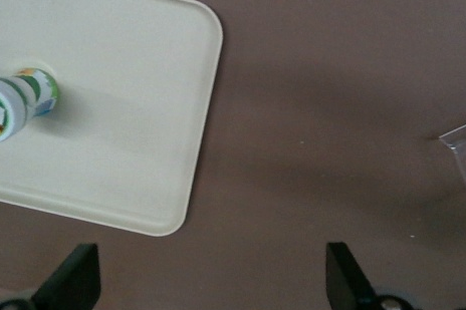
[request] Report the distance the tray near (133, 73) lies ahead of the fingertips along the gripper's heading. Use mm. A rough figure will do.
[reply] 254
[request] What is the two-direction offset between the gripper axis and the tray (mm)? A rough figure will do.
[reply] 101 left, 62 up
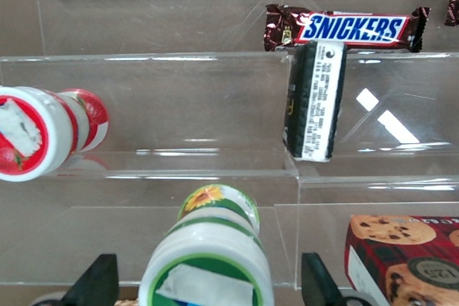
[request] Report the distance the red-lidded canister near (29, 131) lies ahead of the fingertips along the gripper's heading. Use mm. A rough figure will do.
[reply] 33
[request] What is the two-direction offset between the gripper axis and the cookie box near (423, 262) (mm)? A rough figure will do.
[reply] 100 right, 1 down
